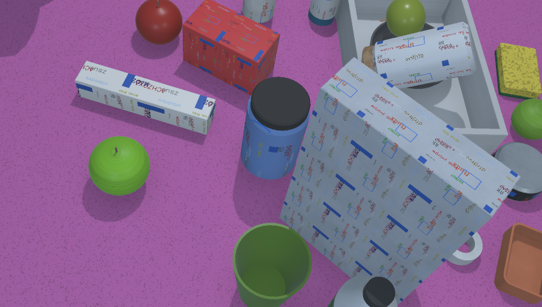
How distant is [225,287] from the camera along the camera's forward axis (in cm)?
73.5

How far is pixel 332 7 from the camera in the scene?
94.7cm

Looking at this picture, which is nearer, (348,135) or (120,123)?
(348,135)

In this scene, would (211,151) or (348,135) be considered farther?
(211,151)

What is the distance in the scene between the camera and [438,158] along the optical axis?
516mm

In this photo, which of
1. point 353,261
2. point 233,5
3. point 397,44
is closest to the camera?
point 353,261

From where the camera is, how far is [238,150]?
839mm

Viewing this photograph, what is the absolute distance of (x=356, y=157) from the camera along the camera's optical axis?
1.882 feet

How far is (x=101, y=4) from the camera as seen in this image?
3.110ft

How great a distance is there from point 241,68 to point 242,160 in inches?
5.40

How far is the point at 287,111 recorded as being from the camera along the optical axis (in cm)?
71.1

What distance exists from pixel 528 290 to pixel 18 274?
2.110 feet

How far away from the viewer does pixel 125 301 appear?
0.71 meters

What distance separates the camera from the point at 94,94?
2.748 feet

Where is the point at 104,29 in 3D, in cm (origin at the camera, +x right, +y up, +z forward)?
(-26.3, 19.6, 92.2)

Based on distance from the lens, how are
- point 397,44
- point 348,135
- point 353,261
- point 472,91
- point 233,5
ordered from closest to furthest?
point 348,135, point 353,261, point 397,44, point 472,91, point 233,5

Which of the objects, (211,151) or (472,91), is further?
(472,91)

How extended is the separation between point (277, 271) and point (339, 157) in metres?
0.22

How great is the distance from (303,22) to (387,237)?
0.47 meters

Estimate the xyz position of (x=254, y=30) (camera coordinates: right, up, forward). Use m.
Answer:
(-0.024, 0.180, 0.850)

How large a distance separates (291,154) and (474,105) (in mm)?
322

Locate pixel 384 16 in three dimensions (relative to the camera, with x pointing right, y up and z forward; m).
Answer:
(0.196, 0.235, 1.005)

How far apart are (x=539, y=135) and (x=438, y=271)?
10.79 inches
